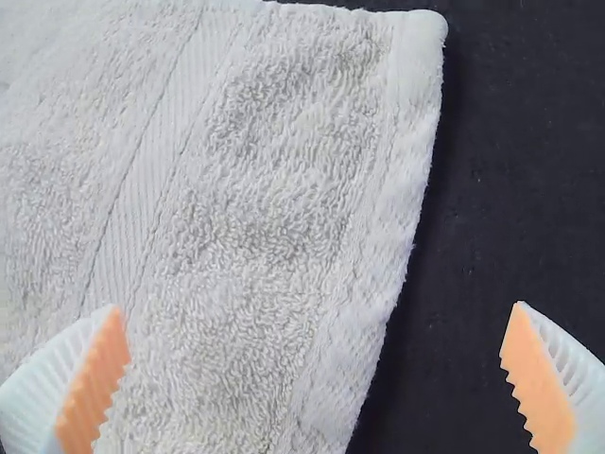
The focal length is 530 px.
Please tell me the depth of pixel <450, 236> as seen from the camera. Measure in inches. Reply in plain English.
From where the picture was taken, pixel <450, 236> is about 5.5 inches away.
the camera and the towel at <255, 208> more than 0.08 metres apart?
Yes
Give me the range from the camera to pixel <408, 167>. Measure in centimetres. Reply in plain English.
Looking through the camera, pixel <408, 167> is about 14.5 centimetres away.
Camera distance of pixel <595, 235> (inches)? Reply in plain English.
Measured from the camera, pixel <595, 235> is 5.2 inches away.
